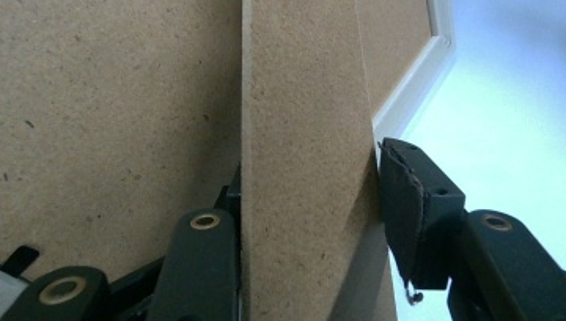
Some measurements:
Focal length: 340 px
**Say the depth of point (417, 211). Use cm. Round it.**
7 centimetres

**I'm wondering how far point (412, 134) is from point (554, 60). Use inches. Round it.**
6 inches

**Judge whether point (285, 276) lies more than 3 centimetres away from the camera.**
yes

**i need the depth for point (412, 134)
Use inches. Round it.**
8 inches

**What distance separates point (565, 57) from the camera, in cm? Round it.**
24 centimetres

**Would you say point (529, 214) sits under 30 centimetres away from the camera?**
yes

